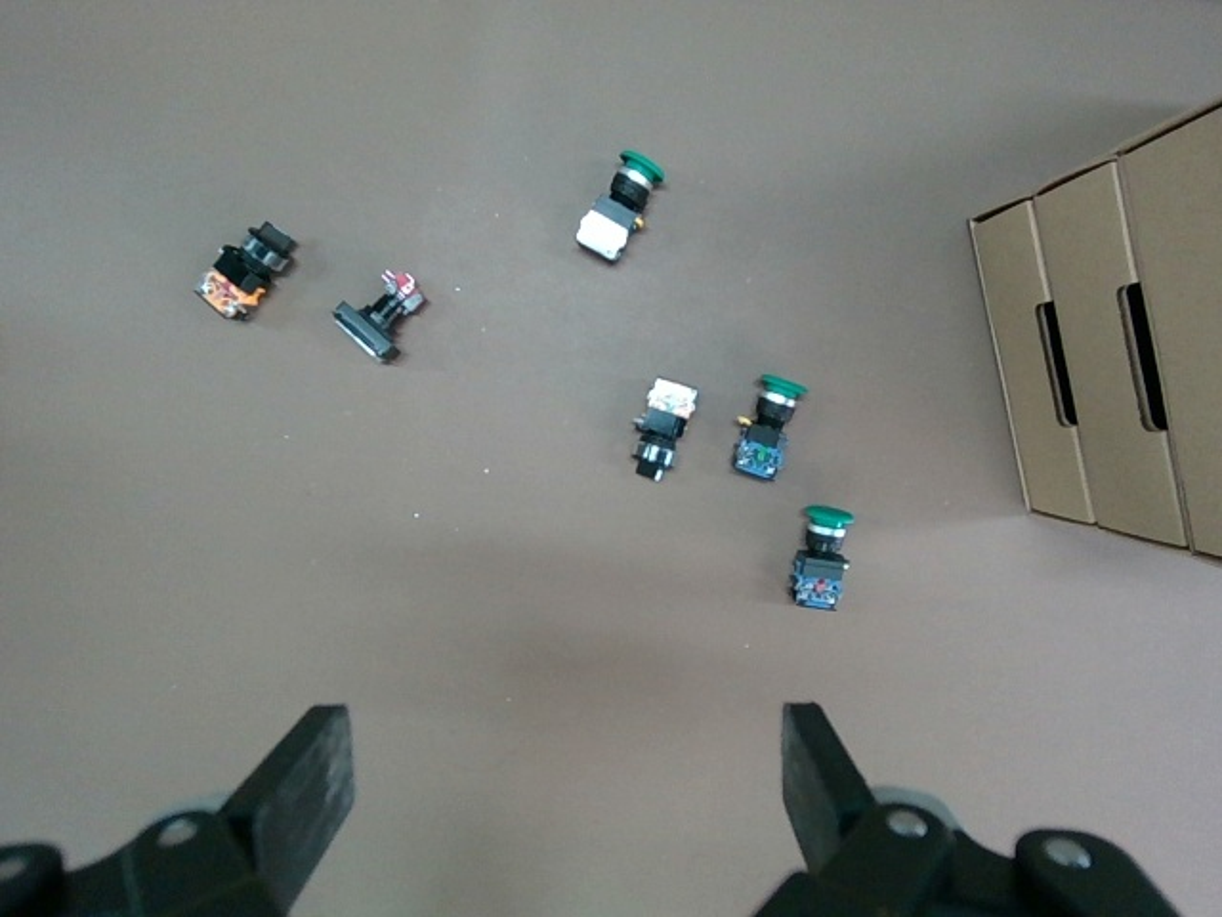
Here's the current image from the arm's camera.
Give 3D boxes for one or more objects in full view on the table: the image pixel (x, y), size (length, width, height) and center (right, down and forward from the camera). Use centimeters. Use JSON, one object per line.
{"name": "brown cardboard box", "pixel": [1114, 373], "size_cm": [22.7, 1.6, 16.0], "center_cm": [31.3, -6.6, 51.0]}
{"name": "brown cardboard box", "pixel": [1014, 285], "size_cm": [23.0, 2.0, 7.1], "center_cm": [31.2, -7.0, 55.4]}
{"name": "green-topped electronic component", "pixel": [611, 220], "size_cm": [7.9, 3.9, 2.6], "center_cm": [0.8, -19.1, 56.8]}
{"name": "green-topped electronic component", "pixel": [758, 451], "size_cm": [7.9, 3.6, 2.6], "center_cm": [12.1, -2.5, 58.1]}
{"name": "green-topped electronic component", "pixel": [818, 570], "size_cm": [8.0, 3.8, 3.2], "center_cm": [16.5, 7.7, 58.6]}

